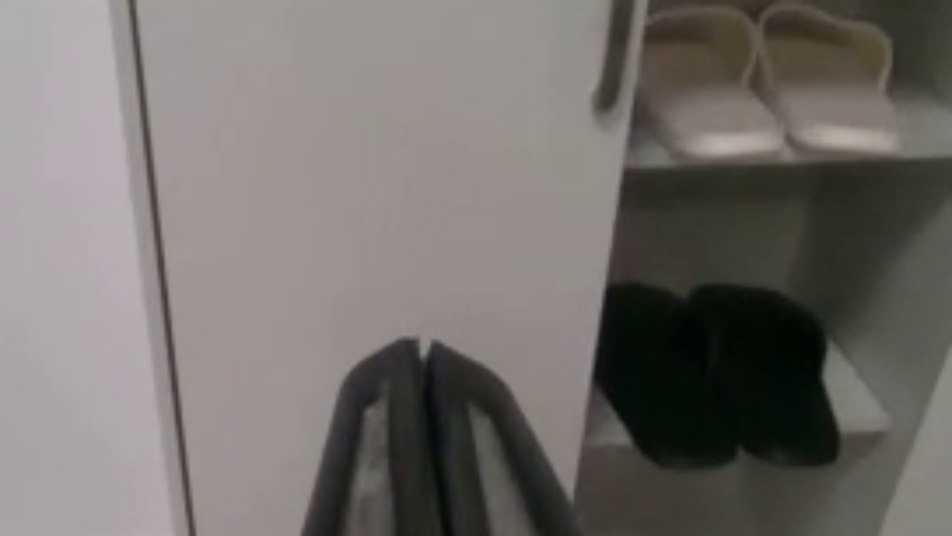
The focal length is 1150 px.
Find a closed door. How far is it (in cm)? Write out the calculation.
Pixel: (386, 173)
Edges: (159, 272), (607, 261)
Apparent span = √((607 - 159)² + (272 - 261)²) = 448 px
Actual span ≈ 27.1 cm
Depth = focal length · actual span / apparent span = 1150 · 27.1 / 448 = 69.6 cm
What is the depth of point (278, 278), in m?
0.688
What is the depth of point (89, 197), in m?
0.979
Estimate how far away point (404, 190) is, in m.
0.663
